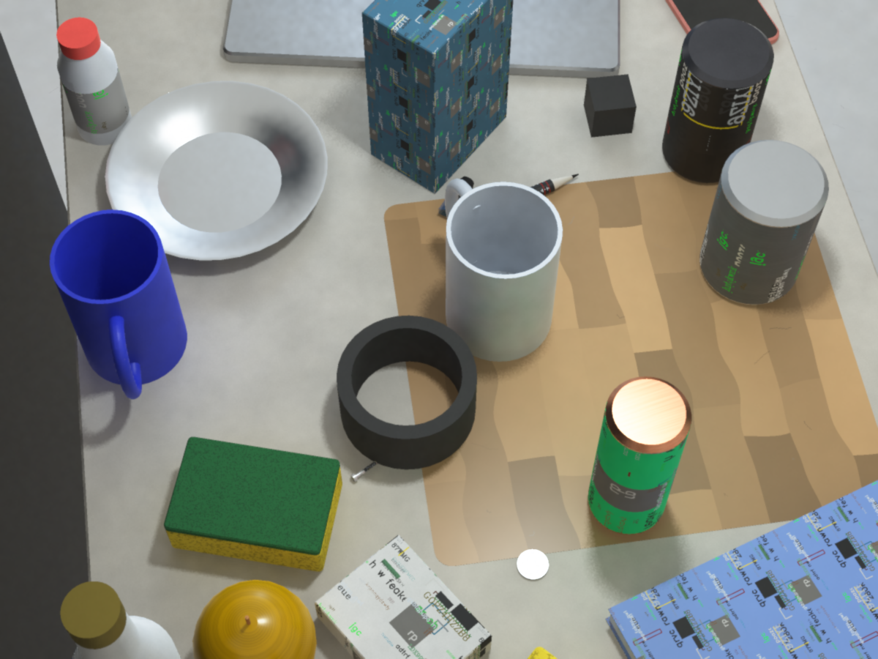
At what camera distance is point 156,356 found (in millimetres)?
1063

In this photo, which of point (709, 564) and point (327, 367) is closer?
point (709, 564)

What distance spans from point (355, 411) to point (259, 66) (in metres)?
0.357

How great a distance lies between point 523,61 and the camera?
1.221 metres

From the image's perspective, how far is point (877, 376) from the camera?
42.83 inches

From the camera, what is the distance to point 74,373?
183.0 centimetres

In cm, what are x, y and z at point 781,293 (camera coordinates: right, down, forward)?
(25.1, -2.6, 111.0)

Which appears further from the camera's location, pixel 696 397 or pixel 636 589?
pixel 696 397

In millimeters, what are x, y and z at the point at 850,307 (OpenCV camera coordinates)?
(305, -16, 1117)

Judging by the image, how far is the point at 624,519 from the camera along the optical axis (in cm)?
100.1

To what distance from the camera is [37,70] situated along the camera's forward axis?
2.316 m

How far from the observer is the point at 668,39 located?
1.249m

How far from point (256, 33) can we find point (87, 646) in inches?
24.52

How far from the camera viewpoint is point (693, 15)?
1251mm

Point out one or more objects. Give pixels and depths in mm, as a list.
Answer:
- box (400, 611): 969 mm

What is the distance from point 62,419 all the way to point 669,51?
833 mm

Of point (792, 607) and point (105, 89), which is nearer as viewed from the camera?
point (792, 607)

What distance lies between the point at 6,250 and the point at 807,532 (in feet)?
2.884
